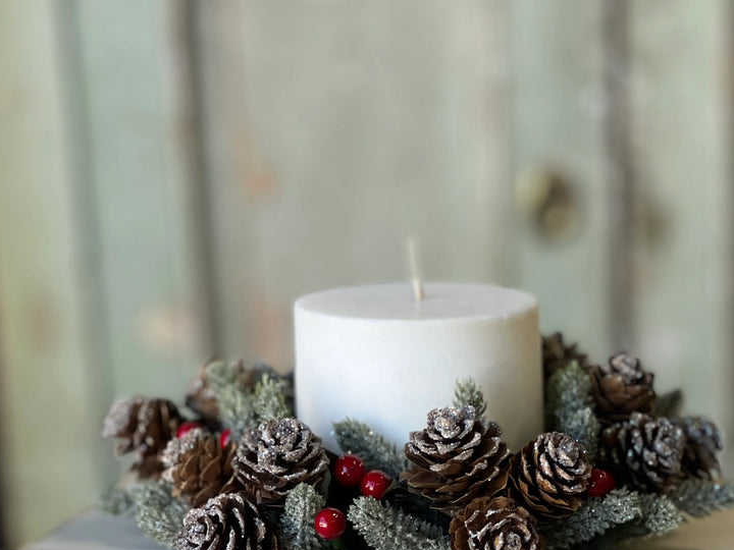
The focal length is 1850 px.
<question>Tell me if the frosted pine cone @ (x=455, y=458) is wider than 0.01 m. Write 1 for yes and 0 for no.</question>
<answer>1</answer>
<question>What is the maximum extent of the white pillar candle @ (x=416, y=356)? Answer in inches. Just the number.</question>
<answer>3.1</answer>
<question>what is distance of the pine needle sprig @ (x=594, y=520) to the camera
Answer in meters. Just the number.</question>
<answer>0.574</answer>
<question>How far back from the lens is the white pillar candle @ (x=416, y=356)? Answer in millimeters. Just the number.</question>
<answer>593</answer>
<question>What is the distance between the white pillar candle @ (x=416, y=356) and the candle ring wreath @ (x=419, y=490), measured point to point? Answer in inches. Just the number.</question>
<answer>2.0</answer>
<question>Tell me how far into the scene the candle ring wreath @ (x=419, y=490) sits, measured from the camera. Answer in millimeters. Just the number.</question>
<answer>567</answer>
